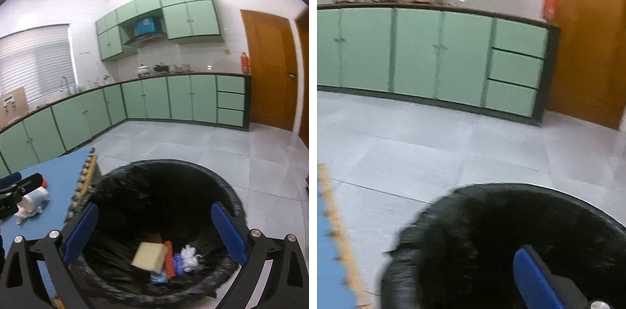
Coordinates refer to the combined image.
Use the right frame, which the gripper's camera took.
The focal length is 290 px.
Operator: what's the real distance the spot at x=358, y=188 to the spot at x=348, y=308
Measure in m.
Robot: 1.04
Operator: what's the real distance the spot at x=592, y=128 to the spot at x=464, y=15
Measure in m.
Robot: 1.45
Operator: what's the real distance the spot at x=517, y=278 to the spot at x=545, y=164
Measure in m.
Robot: 1.62
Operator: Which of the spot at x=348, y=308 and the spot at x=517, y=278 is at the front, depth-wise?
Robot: spot at x=517, y=278
